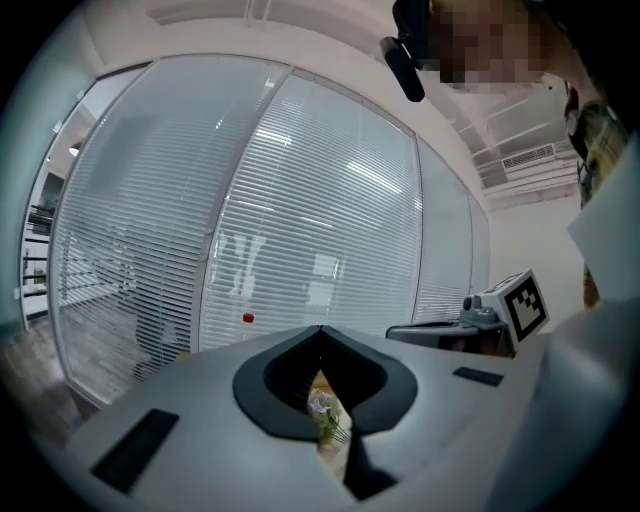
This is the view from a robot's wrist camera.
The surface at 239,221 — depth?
0.508 metres.
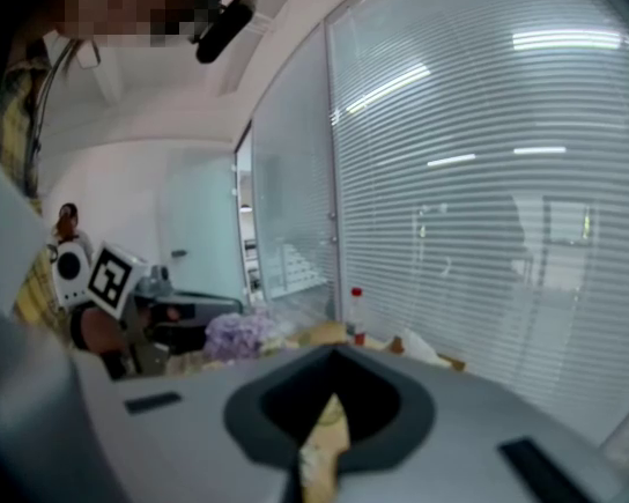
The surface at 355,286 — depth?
0.641 metres.
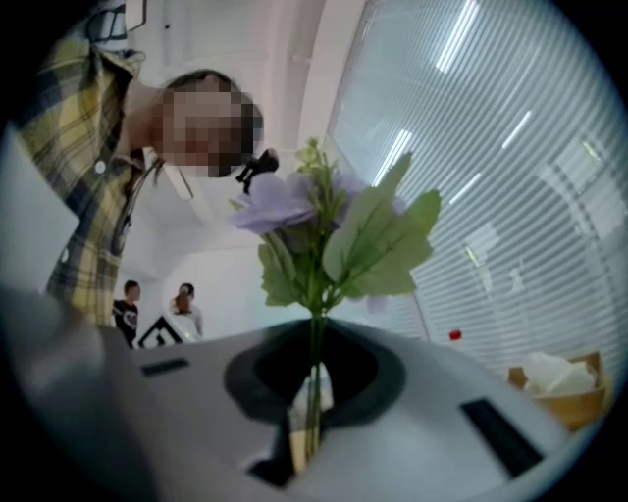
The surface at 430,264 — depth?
0.418 metres.
